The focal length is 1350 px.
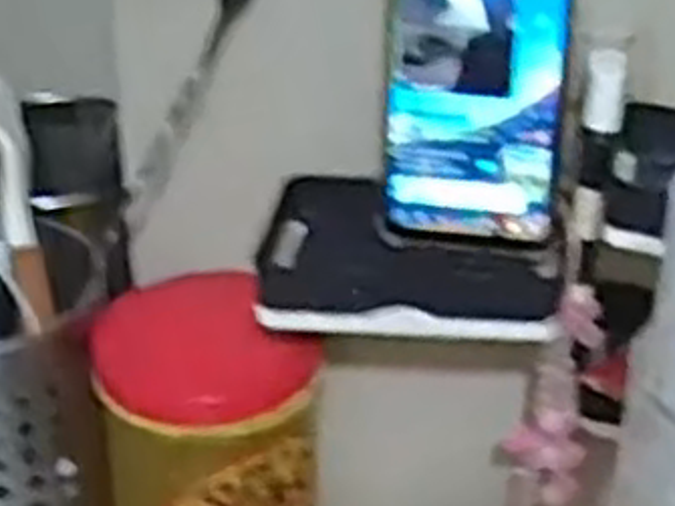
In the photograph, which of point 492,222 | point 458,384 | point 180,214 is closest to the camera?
point 492,222

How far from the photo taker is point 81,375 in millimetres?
610

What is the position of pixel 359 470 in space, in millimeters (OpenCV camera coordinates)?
(13, 118, 742)

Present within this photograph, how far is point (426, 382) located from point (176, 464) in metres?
0.176

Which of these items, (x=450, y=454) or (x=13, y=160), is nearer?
(x=13, y=160)

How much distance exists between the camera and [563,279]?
0.555 m

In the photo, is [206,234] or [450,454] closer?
[206,234]

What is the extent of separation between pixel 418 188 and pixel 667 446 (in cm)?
21.8

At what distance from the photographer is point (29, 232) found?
658 mm

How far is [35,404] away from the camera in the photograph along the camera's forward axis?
0.596 metres

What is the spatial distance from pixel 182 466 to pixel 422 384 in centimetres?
17.5

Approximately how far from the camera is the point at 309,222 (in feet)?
1.966

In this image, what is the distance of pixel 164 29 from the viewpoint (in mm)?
585

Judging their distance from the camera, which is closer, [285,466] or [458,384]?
[285,466]

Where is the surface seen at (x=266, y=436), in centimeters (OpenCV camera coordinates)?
(-3.0, 8.0, 59.8)

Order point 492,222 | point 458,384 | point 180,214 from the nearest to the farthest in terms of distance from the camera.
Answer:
point 492,222 → point 180,214 → point 458,384

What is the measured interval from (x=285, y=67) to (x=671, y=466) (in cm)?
27.7

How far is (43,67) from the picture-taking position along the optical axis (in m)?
1.043

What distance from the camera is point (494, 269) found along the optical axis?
57.9 cm

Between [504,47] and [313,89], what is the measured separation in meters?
0.092

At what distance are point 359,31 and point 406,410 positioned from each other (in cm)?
24.0

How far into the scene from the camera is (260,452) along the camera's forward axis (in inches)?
23.68

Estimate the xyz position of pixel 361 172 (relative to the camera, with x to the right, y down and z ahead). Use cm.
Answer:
(1.1, -3.5, 59.0)
